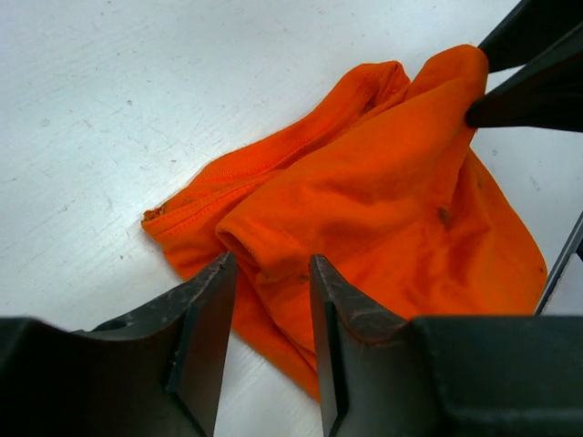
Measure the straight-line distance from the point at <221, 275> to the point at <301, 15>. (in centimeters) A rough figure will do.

about 21 centimeters

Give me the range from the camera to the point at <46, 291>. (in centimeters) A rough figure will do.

about 16 centimeters

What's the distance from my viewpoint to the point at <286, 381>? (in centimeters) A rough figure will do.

about 20 centimeters

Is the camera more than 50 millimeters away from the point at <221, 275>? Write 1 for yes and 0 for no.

1

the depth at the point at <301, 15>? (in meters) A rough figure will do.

about 0.25 meters

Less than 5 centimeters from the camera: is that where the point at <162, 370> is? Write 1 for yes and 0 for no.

0

